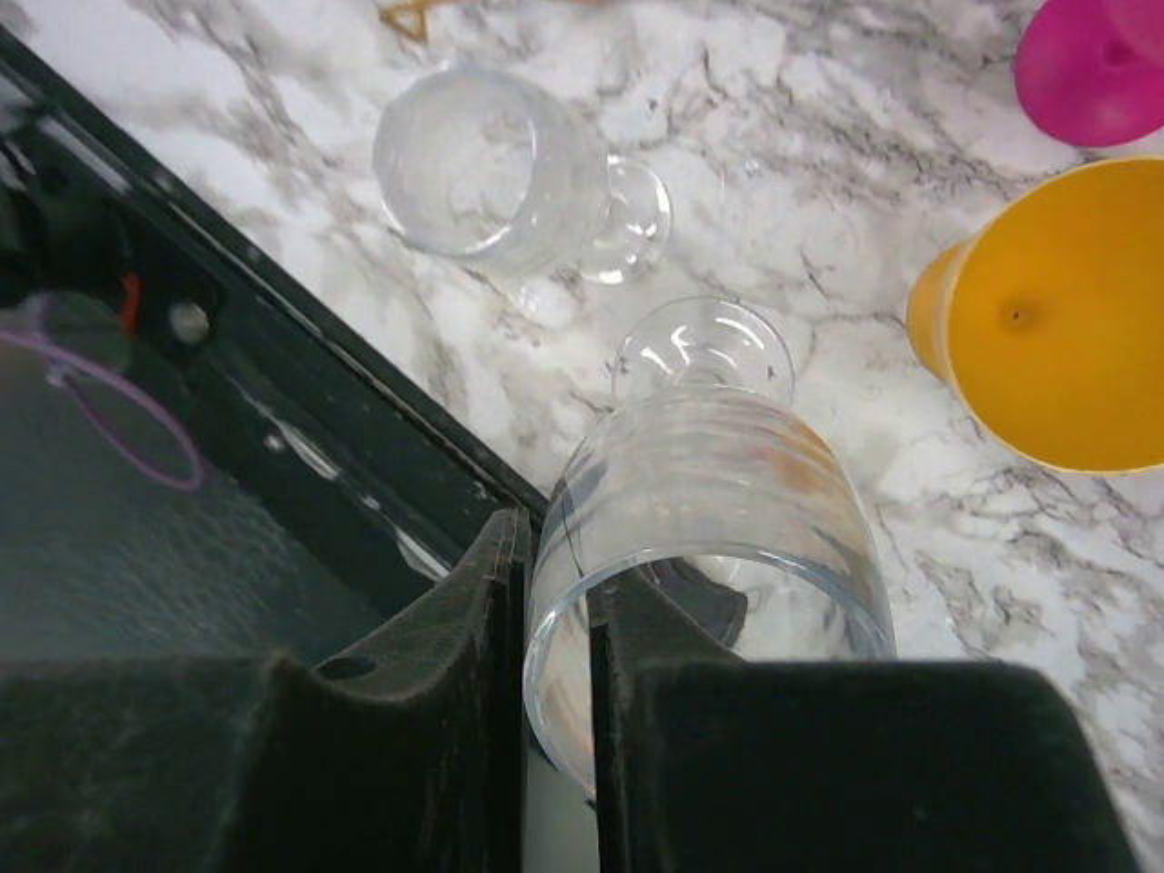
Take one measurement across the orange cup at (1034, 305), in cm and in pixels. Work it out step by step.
True span ≈ 7.5 cm
Endpoints: (1034, 190), (1034, 461)
Apparent span = 461 − 190 = 271 px
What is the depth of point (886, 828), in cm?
2.8
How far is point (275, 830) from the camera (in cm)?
3.6
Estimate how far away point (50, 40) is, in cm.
48.6
